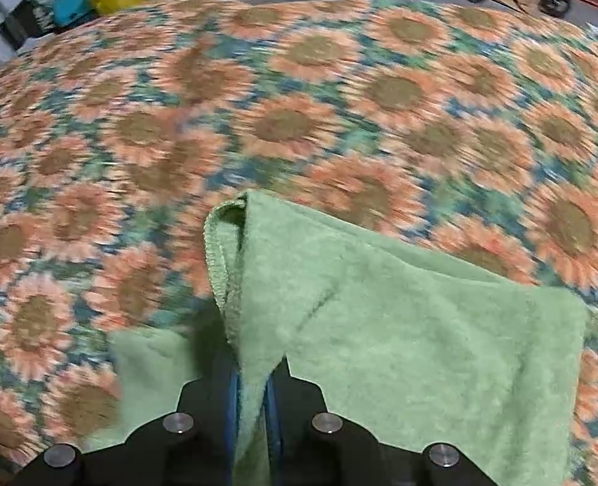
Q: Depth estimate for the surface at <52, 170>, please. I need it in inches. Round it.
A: That's 11 inches.
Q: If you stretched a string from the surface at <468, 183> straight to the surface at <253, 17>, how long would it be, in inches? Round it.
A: Roughly 10 inches.
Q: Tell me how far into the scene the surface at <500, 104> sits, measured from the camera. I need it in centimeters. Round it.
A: Close to 26 centimeters.
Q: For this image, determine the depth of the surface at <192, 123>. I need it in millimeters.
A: Roughly 279 millimeters.
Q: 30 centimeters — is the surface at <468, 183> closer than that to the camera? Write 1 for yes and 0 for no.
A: 1
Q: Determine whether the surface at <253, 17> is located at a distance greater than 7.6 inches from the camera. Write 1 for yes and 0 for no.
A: 1
